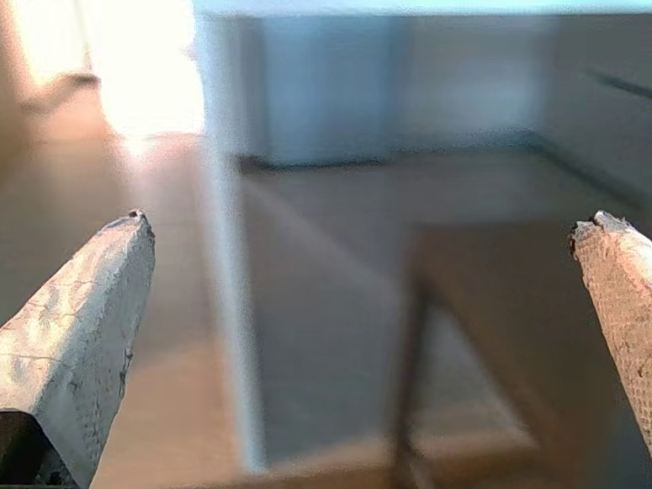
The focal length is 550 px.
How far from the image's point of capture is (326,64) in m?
2.251

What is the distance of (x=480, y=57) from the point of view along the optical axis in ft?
7.918

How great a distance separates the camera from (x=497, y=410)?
118.4 centimetres

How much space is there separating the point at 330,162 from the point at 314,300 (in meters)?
1.036

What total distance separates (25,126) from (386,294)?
203.2cm

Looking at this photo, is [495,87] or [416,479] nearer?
[416,479]

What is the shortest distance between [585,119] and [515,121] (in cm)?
39.1

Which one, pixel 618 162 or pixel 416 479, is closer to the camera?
pixel 416 479

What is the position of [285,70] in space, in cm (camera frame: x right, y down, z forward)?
(-16.2, -70.6, 223.3)

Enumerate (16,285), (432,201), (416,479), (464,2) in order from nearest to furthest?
(464,2) < (416,479) < (16,285) < (432,201)

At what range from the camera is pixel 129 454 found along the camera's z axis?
1.076 metres

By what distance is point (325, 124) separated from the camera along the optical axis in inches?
92.88

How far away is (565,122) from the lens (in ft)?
7.742

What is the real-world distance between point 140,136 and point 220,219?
2.290 m

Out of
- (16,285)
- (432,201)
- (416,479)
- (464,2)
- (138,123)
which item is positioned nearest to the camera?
(464,2)

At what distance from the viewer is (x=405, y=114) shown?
8.164 ft

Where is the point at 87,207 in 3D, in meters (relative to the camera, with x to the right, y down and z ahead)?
(-0.916, -0.142, 2.093)

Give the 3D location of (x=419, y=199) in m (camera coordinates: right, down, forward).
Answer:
(0.369, -0.177, 2.158)

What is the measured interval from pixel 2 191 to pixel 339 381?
5.747 ft

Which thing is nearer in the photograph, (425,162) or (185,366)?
(185,366)

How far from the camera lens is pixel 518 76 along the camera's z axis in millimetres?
2480

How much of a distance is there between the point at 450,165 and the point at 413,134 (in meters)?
0.231

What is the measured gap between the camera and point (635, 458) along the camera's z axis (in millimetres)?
360
